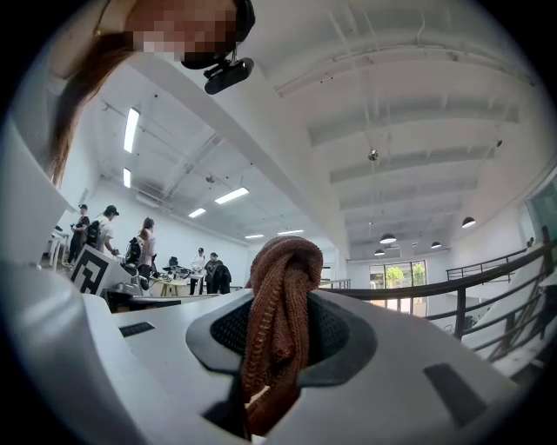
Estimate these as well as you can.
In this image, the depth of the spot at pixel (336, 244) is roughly 4.16 m.
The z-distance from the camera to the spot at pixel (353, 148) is 2.44 m.
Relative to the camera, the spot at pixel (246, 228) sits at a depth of 7.06 m.
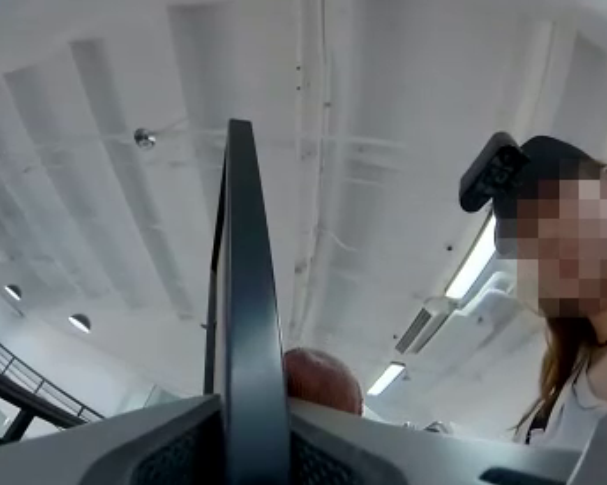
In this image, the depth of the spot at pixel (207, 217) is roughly 3.32 m.
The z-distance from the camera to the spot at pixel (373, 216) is 2.84 m.
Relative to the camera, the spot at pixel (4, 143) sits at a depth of 2.61 m.
